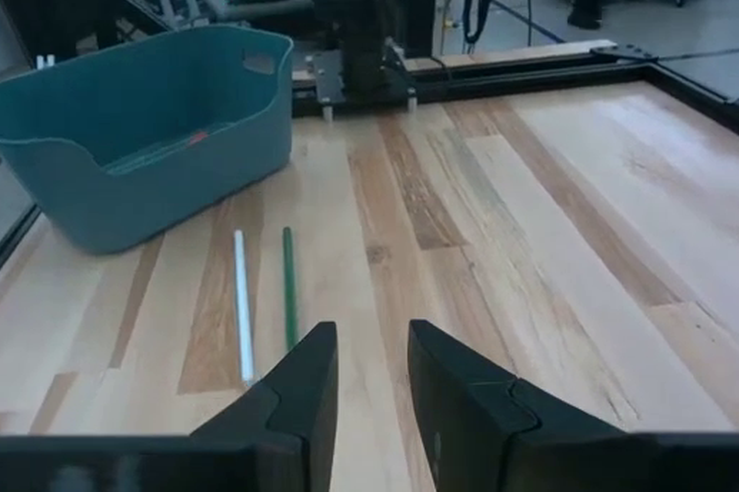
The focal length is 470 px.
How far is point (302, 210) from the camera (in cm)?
43.7
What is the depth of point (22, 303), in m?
0.368
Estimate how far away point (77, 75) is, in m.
0.466
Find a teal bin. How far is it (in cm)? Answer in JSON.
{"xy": [132, 132], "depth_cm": 52.7}
